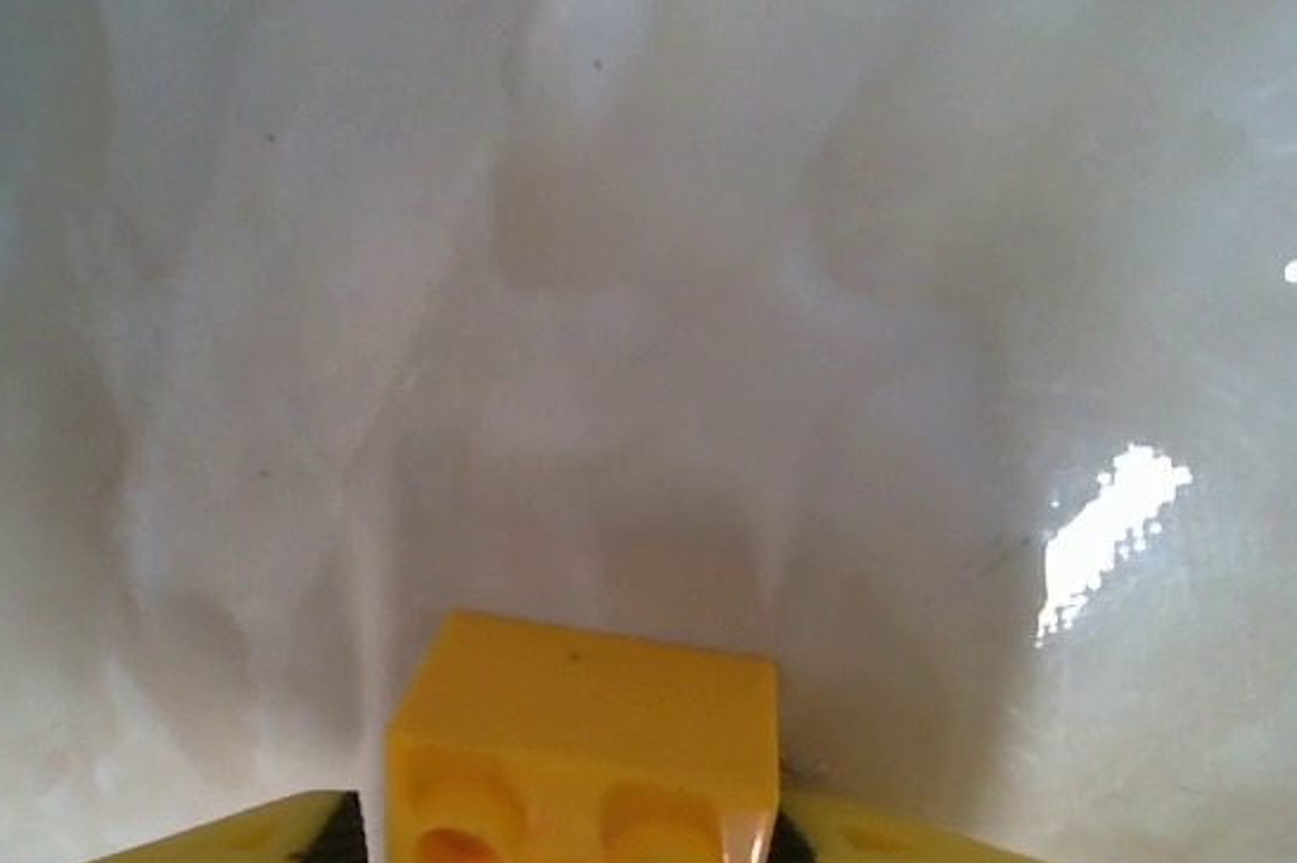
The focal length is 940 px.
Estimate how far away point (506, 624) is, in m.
0.090
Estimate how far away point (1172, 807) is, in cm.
8.5
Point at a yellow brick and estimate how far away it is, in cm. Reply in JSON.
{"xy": [584, 776], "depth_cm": 7.3}
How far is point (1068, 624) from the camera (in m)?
0.080
